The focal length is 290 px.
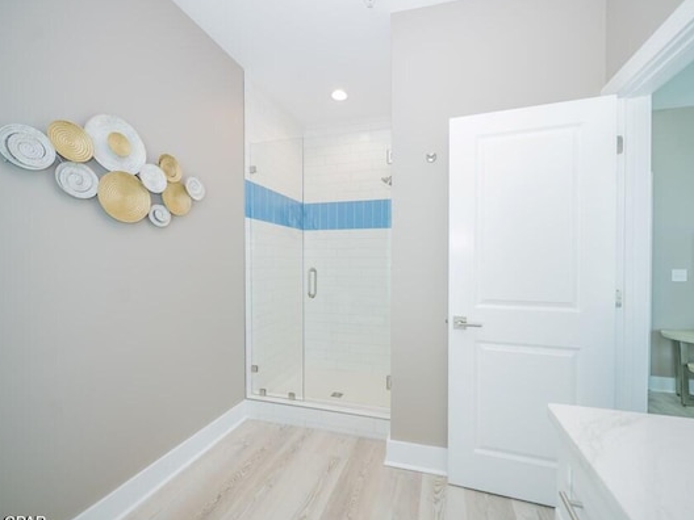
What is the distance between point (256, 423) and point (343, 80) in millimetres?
2860

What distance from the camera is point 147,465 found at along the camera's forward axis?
5.32 ft

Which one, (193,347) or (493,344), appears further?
(193,347)

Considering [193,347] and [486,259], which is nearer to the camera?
[486,259]

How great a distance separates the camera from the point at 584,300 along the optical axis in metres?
1.28

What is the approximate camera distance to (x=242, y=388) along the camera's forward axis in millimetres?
2353

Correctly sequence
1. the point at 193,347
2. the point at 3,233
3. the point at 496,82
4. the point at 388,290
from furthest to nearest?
the point at 388,290 > the point at 193,347 > the point at 496,82 > the point at 3,233

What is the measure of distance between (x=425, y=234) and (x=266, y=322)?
168 cm

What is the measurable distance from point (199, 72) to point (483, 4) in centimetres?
178

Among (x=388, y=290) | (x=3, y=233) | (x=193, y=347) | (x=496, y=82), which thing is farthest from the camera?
(x=388, y=290)

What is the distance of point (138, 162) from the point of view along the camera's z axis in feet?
5.11

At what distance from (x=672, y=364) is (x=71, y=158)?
3908 millimetres

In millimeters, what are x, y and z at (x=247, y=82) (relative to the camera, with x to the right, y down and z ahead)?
(-783, -1443, 2458)

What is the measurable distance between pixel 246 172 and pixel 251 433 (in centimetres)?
201

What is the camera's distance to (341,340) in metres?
2.99

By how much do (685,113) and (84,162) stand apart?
3.24m

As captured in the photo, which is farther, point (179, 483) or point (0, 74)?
point (179, 483)

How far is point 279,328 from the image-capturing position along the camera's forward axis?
9.09 feet

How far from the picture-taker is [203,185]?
203 centimetres

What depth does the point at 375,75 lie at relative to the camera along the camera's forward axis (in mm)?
2370

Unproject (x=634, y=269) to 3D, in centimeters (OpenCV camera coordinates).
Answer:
(136, 5, 125)

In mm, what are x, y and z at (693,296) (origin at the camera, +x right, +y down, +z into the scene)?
(2292, 239, 1702)

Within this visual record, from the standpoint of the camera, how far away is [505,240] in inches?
56.0
